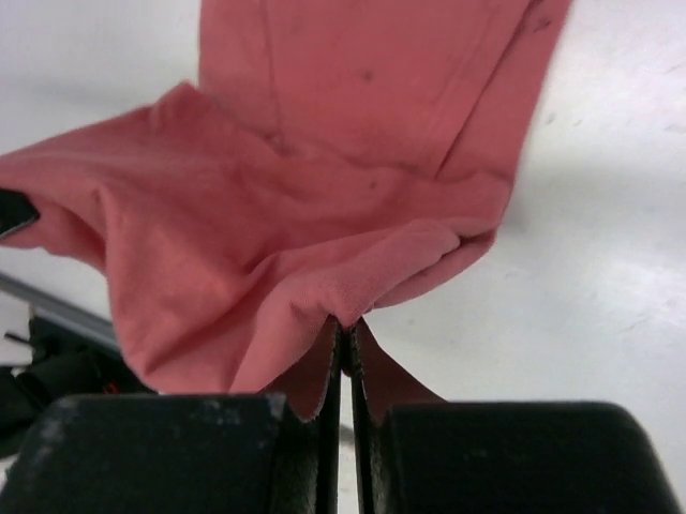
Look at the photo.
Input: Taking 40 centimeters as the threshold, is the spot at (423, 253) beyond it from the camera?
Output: nope
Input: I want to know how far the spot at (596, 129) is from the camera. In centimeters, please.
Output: ~23.4 centimeters
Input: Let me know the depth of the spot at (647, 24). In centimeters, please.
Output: ~21.3 centimeters
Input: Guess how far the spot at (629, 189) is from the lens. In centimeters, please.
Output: ~23.5 centimeters
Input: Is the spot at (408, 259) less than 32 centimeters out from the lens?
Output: yep
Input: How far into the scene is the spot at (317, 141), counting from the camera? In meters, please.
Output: ~0.291 meters
